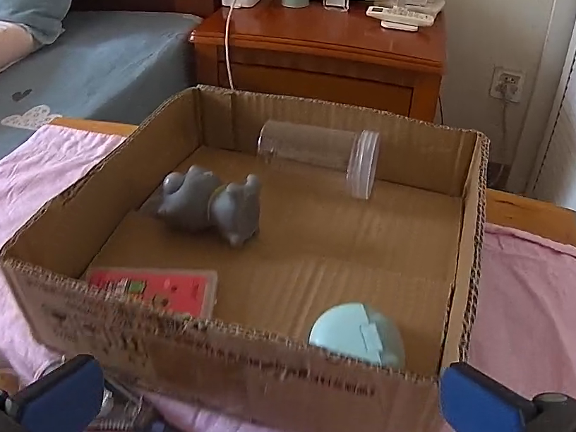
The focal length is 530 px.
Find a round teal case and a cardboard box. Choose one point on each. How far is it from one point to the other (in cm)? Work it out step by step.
Round teal case: pixel (357, 334), depth ~ 28.1 cm
Cardboard box: pixel (123, 315), depth ~ 24.9 cm
Offset in the image plane ~ 12.0 cm
Depth offset = 28.1 - 24.9 = 3.2 cm
Total distance = sqrt(offset in the image plane**2 + depth offset**2) = sqrt(12.0**2 + 3.2**2) = 12.4 cm
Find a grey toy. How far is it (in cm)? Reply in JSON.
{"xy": [211, 206], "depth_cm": 34.6}
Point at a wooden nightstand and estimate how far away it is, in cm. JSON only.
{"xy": [327, 47], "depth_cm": 88.4}
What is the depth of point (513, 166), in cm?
133.3
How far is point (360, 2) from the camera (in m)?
1.087
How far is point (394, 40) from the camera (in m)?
0.914
